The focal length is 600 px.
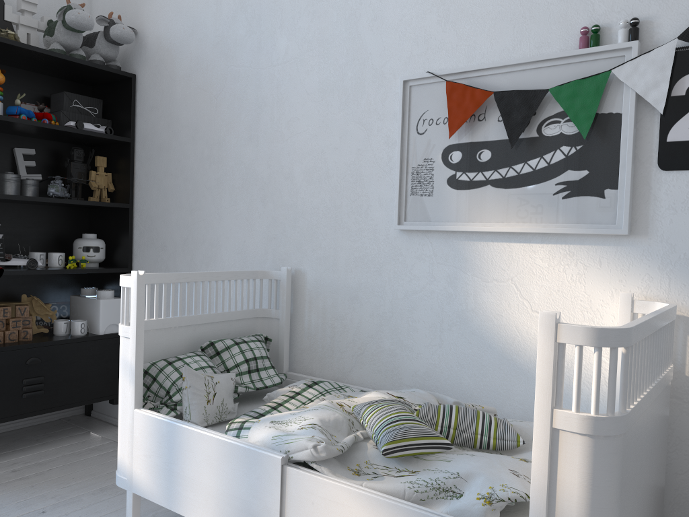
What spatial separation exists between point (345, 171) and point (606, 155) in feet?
2.84

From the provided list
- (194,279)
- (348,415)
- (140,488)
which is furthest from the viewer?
(194,279)

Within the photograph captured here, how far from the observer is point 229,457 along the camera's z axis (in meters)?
1.46

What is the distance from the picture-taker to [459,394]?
1845 mm

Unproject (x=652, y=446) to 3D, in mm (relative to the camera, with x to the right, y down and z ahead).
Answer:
(643, 383, 1247)

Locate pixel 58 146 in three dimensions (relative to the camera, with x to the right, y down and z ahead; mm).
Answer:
(-1367, -558, 2849)

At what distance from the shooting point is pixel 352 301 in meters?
2.08

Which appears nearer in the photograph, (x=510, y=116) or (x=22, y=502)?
(x=510, y=116)

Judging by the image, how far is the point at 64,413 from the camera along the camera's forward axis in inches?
117

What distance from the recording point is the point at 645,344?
112cm

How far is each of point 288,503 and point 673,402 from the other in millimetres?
985

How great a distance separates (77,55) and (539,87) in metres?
2.00

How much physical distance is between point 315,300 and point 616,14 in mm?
1294

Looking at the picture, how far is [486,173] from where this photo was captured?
69.3 inches

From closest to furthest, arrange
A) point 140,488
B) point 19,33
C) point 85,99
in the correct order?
point 140,488, point 19,33, point 85,99

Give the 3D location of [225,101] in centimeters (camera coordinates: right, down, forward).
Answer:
(-49, -66, 245)

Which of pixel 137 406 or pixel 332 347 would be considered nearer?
pixel 137 406

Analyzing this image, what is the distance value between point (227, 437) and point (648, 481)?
95 cm

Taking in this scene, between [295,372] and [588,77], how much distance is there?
1.39 metres

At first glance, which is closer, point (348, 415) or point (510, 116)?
point (348, 415)

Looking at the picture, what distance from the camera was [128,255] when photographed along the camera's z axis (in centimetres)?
281

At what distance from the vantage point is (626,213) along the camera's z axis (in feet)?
5.02

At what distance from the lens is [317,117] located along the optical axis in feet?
7.10
